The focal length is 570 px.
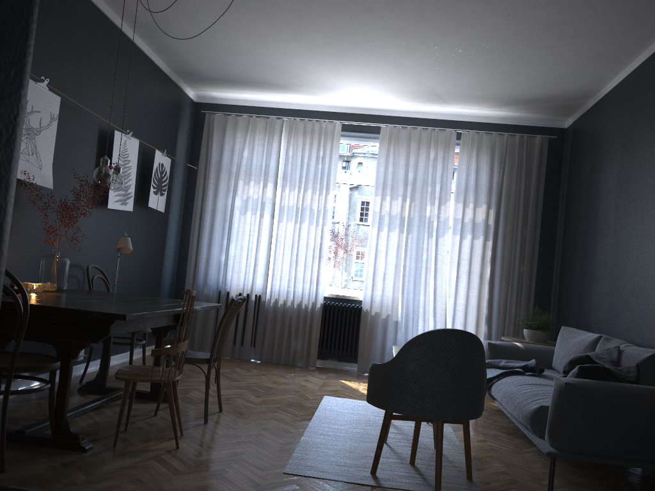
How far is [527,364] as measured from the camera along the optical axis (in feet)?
14.3

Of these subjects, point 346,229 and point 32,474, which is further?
point 346,229

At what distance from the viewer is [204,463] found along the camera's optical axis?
287 cm

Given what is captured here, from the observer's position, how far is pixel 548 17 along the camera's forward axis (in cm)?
403

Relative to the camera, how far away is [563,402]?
2931 mm

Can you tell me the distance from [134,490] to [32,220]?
2.29 meters

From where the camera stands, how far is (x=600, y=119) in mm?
5274

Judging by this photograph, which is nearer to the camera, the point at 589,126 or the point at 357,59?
the point at 357,59

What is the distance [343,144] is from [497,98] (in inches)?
73.7

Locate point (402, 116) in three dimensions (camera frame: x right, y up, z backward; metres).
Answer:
(0.86, 1.59, -6.53)

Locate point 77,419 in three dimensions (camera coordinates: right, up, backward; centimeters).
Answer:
(-150, -99, -340)

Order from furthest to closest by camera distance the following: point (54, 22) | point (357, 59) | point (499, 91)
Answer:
point (499, 91) > point (357, 59) > point (54, 22)

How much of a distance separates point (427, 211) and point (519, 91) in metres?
1.54

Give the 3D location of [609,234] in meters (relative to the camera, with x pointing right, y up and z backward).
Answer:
(2.39, 0.17, -4.81)

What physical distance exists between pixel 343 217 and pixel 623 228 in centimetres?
311

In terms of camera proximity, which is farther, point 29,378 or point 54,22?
point 54,22

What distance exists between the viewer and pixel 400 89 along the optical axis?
19.0 ft

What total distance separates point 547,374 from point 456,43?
8.98 ft

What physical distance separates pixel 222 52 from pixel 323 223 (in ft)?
6.80

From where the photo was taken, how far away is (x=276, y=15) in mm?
4417

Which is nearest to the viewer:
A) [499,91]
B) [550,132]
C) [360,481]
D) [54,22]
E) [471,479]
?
[360,481]

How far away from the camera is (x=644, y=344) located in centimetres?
398

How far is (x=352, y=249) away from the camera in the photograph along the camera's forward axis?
6712 millimetres
